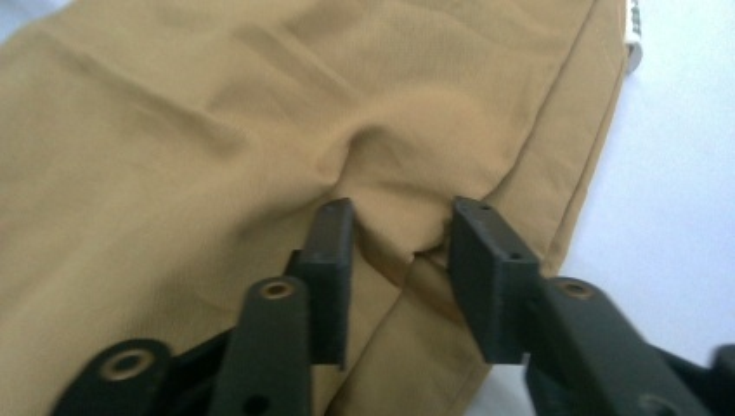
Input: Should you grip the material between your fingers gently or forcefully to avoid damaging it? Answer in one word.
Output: Gently
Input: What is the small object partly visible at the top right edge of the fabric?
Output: It is a small white item with dark markings, mostly hidden behind the fabric.
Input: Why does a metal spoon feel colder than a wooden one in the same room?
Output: Metal conducts heat away from your hand faster than wood does.
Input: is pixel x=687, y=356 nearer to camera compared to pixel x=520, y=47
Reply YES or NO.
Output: YES
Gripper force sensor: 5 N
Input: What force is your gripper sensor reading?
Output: 5 N
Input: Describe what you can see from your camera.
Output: A wrinkled tan cloth with stitched edges lies across a pale, bluish-white surface. My two dark gripper fingers reach in from the bottom, with a fold of the cloth bunched up near their tips. A bit of a white item with dark markings shows at the upper right.
